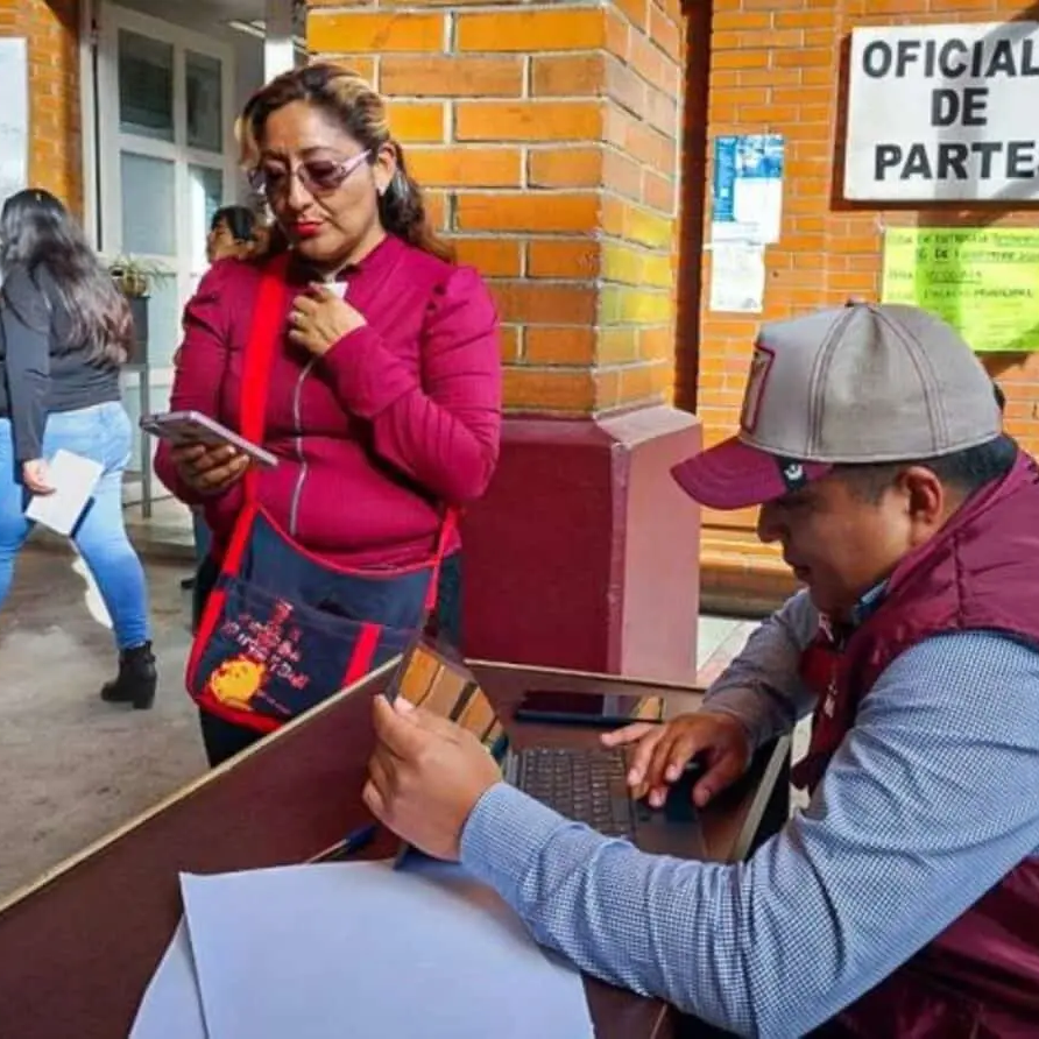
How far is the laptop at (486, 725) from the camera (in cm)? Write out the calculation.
Endpoints: (385, 695), (662, 697)
Actual size ≈ 27.0 cm
Size in the image = √((662 - 385)² + (697 - 695)²) = 277 px
Focal length ≈ 1380 px
Depth = focal length · actual size / size in the image = 1380 · 27.0 / 277 = 134.5 cm
